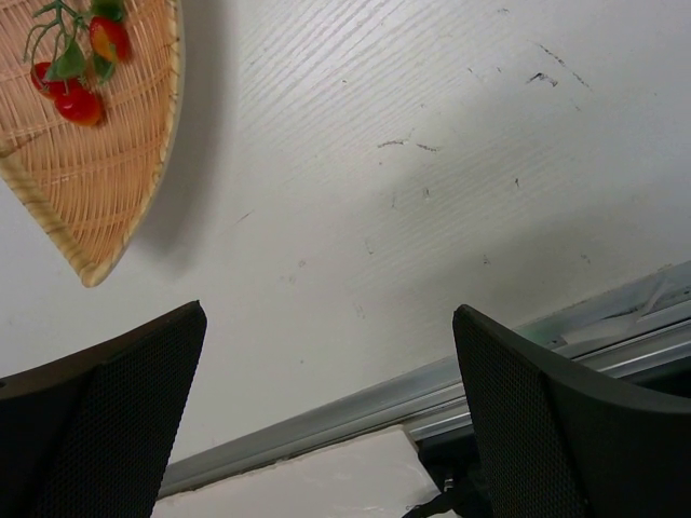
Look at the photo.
the aluminium rail near (324, 421) z-depth: 0.342m
depth order the spot at pixel (621, 179) vs the spot at pixel (122, 203) - farther: the spot at pixel (122, 203)
range the fruit bowl near (103, 183) to the fake fruits near (78, 95): 0.058m
